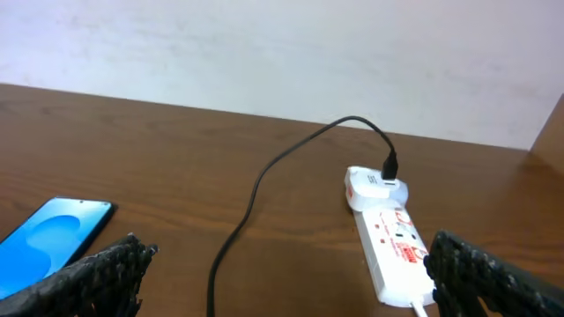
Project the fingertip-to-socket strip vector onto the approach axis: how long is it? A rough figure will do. 167 millimetres
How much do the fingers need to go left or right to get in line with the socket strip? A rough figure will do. 122 millimetres to the right
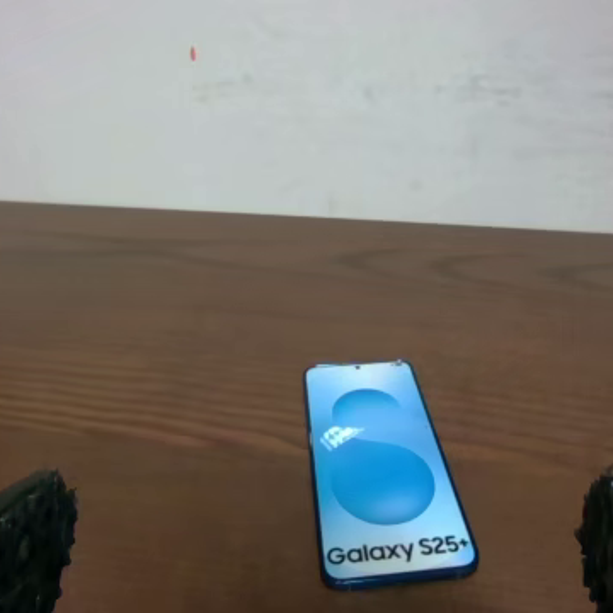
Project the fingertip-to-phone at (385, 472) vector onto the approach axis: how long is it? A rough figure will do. 163 millimetres
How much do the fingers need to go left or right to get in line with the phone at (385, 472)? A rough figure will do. 30 millimetres to the right
